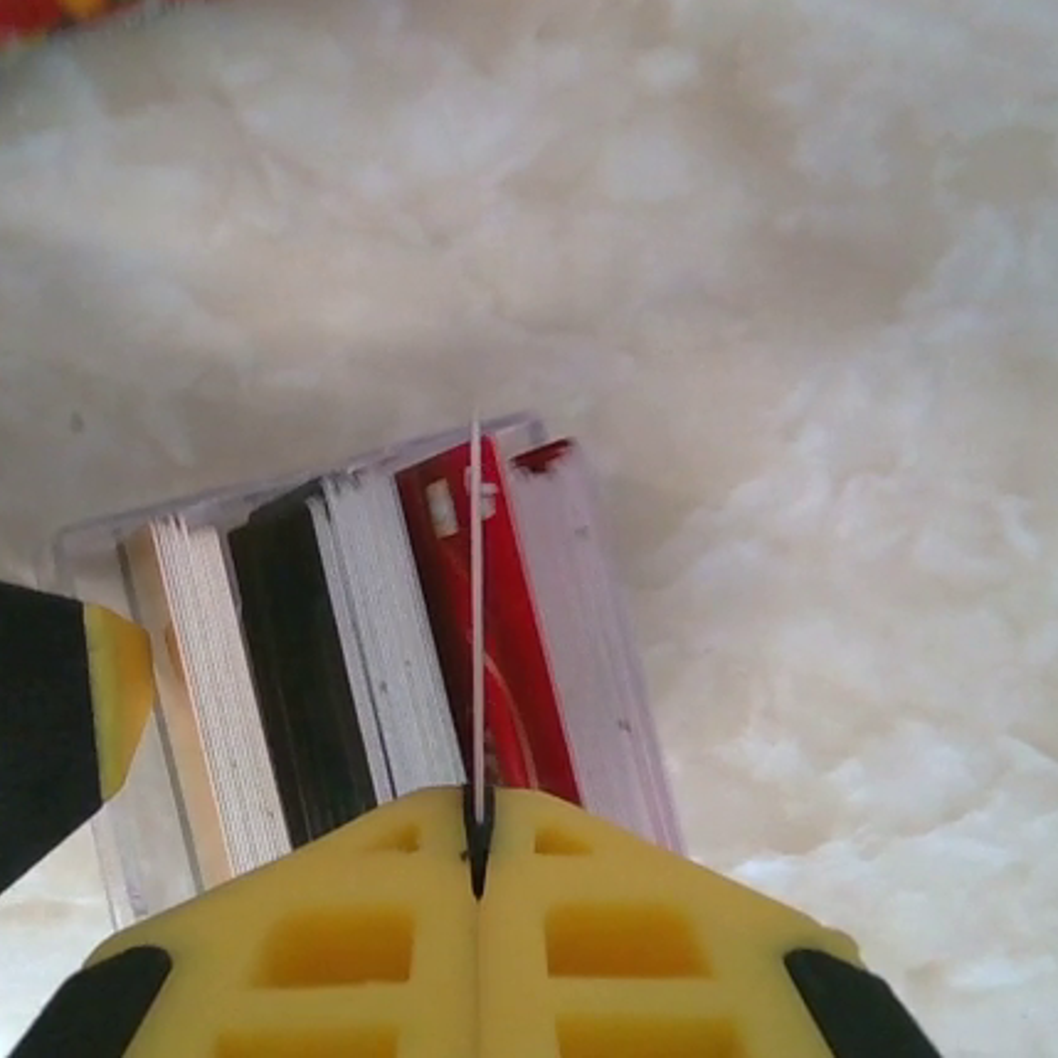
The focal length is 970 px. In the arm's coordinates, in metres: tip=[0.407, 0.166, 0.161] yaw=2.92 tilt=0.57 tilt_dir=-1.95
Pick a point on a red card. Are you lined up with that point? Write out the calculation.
Red card: at (529, 743)
Where the gripper would land: (431, 720)
Offset right in the picture ≈ 0.017 m
Offset up in the picture ≈ -0.003 m
Picture right, in the arm's axes = (cos(yaw), sin(yaw)) = (cos(2.92), sin(2.92)) = (-0.976, 0.220)
Picture up, in the arm's axes = (-sin(yaw), cos(yaw)) = (-0.220, -0.976)
Move = offset right × picture right + offset up × picture up = 0.017 × (-0.976, 0.220) + (-0.003) × (-0.220, -0.976) = (-0.016, 0.007) m
Target = tip + move = (0.407, 0.166) + (-0.016, 0.007) = (0.391, 0.173) m
Distance to move = √((-0.016)² + 0.007²) = 0.017 m
Lined up (within 0.02 m)? 0.017 < 0.02, so yes
